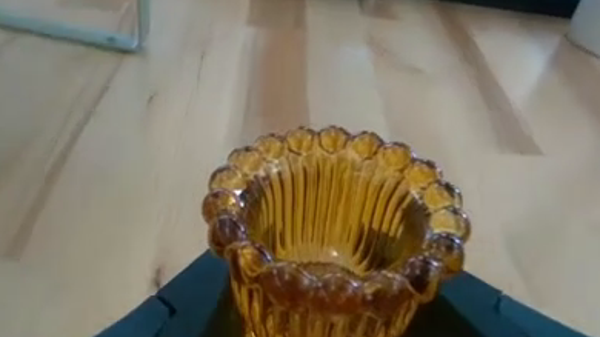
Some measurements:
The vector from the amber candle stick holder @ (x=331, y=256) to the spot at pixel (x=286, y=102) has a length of 20.1 cm.
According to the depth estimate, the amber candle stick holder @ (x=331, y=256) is 10.4 cm from the camera.
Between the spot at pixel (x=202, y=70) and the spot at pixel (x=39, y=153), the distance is 11.6 cm.
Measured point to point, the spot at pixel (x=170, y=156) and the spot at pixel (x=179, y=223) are 4.6 cm apart.
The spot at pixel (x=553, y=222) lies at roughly 24.8 cm from the camera.
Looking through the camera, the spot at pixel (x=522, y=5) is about 47.1 cm away.
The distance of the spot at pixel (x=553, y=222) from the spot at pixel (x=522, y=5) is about 29.6 cm.
